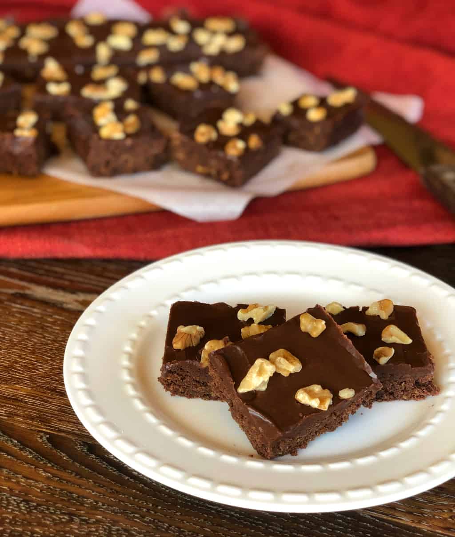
Q1. What's the camera's distance to the chopped walnut piece at (257, 376)?
A1. 42.3 centimeters

Q2. What's the camera's distance to the spot at pixel (32, 262)?
A2. 58.4 centimeters

Q3. What's the camera's distance to the spot at pixel (129, 435)?
A3. 41.5 centimeters

